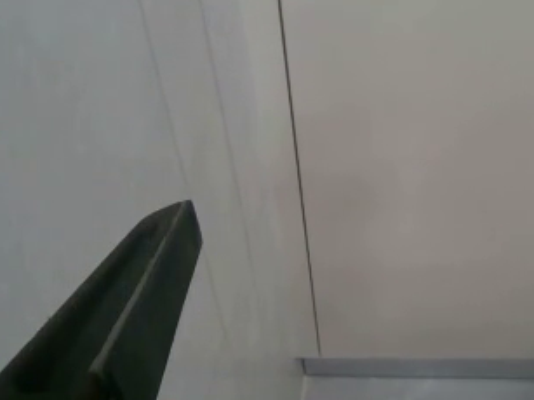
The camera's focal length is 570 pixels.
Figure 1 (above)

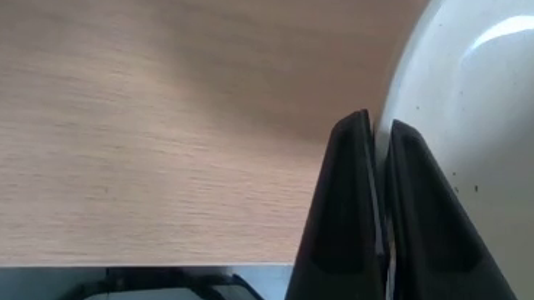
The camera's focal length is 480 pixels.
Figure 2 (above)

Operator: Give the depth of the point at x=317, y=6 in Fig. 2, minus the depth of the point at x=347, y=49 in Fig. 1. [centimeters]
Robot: -31 centimeters
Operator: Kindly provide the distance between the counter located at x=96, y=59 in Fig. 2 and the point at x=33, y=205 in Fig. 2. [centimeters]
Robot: 4 centimeters
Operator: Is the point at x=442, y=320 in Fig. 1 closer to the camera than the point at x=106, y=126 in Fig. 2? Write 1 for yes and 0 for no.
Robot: 0
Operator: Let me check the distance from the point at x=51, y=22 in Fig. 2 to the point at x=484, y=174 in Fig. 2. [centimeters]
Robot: 14 centimeters
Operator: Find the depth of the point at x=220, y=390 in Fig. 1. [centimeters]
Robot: 40 centimeters
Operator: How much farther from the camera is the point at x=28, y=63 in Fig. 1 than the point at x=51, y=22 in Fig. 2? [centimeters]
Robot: 6 centimeters
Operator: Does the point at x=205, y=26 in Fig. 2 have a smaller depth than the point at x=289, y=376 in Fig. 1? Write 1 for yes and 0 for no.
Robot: 1
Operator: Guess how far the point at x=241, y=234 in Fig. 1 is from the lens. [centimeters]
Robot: 46 centimeters
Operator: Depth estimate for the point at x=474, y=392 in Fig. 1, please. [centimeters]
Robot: 74 centimeters
